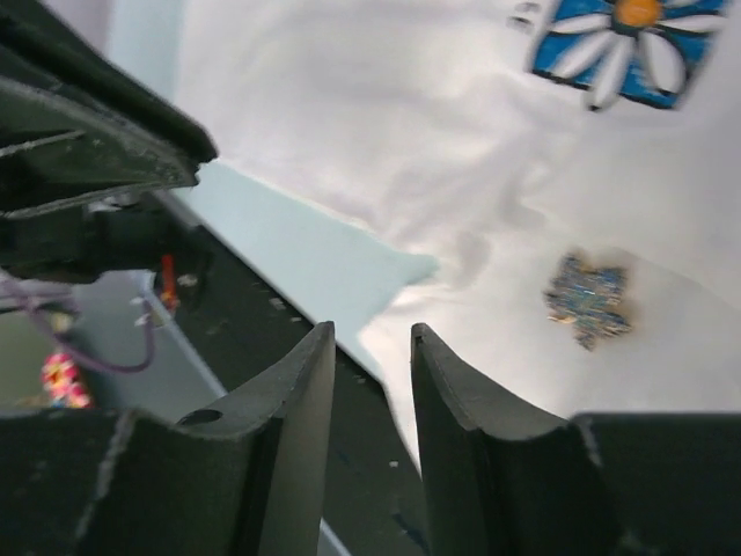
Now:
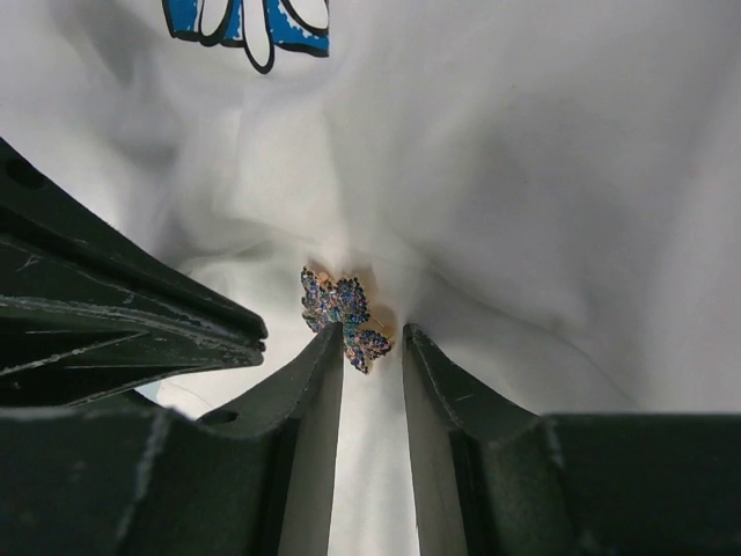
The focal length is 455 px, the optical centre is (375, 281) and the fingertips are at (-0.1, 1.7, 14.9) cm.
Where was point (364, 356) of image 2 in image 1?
[593, 333]
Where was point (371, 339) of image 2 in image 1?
[611, 320]
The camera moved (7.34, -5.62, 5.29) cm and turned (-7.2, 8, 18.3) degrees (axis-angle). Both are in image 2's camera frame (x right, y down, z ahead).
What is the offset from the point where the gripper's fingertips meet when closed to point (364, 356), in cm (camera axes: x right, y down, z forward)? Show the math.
In image 1: (593, 333)
Lens distortion: small
Without the rotation = (593, 333) rotated by (7.2, -8, -18.3) degrees = (517, 218)
Disparity in x = 517 − 364 = 153 px
Pixels from centre = 517 − 375 = 142 px
Depth = (focal length × move right − pixels from centre × move ahead) / disparity = (455 × 7.34 − 142 × 5.29) / 153 = (3339.7 − 751.18) / 153 = 2588.52 / 153 = 16.9 cm
Right of the camera = (x − centre x) × depth / focal length = (364 − 375) × 16.9 / 455 = -0.4 cm
Down from the camera = (y − centre y) × depth / focal length = (356 − 281) × 16.9 / 455 = 2.8 cm
Offset = (right, down, depth) − fingertips = (-0.4, 2.8, 16.9) − (-0.1, 1.7, 14.9) = (-0.3, 1.1, 2.0) cm
Would the fingertips close on that exact spot? no
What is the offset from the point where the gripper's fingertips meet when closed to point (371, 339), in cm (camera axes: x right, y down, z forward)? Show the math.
In image 1: (611, 320)
Lens distortion: small
Without the rotation = (611, 320) rotated by (7.2, -8, -18.3) degrees = (529, 201)
Disparity in x = 529 − 371 = 158 px
Pixels from centre = 529 − 375 = 154 px
Depth = (focal length × move right − pixels from centre × move ahead) / disparity = (455 × 7.34 − 154 × 5.29) / 158 = (3339.7 − 814.66) / 158 = 2525.04 / 158 = 16.0 cm
Right of the camera = (x − centre x) × depth / focal length = (371 − 375) × 16.0 / 455 = -0.1 cm
Down from the camera = (y − centre y) × depth / focal length = (339 − 281) × 16.0 / 455 = 2.0 cm
Offset = (right, down, depth) − fingertips = (-0.1, 2.0, 16.0) − (-0.1, 1.7, 14.9) = (0.0, 0.3, 1.1) cm
Would the fingertips close on that exact spot? yes
